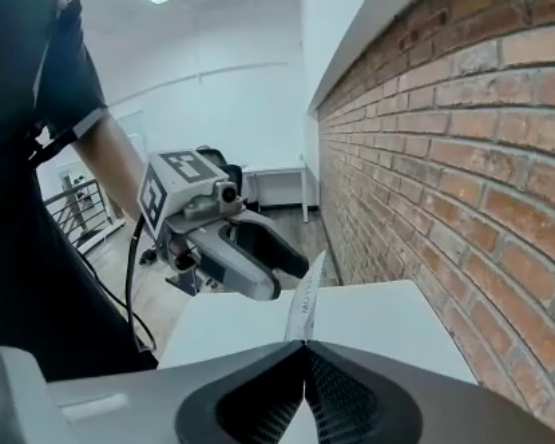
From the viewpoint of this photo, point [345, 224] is 1.27 m away.
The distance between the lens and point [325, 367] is 0.08 m.
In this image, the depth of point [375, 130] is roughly 0.68 m.
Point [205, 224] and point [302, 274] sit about 0.11 m from each other.
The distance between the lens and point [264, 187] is 3.06 m.
